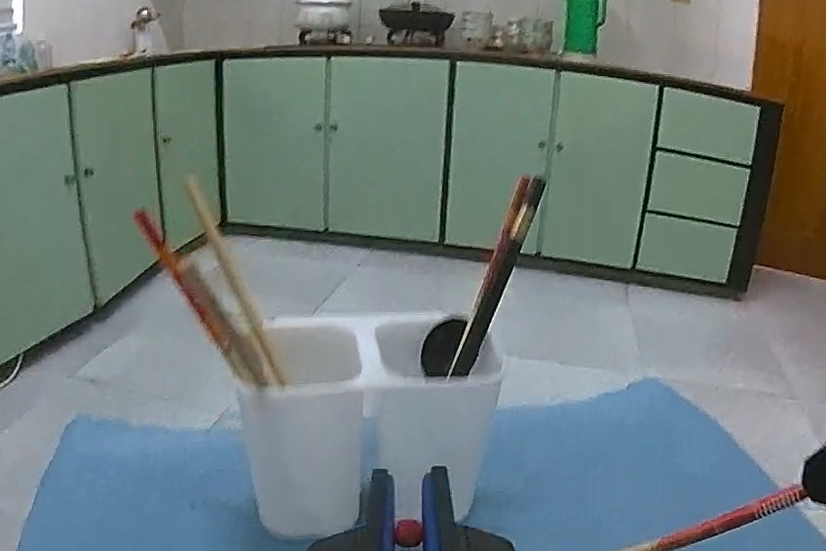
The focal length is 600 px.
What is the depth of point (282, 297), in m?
1.897
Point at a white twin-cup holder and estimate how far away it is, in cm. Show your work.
Pixel: (321, 360)
Edge pixels: (242, 432), (492, 415)
Size in pixels = sqrt((492 - 242)**2 + (432 - 415)**2) = 251 px
True size ~ 14.0 cm
Depth = focal length * true size / size in pixels = 600 * 14.0 / 251 = 33.5 cm
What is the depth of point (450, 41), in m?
2.173
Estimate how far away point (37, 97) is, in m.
1.263
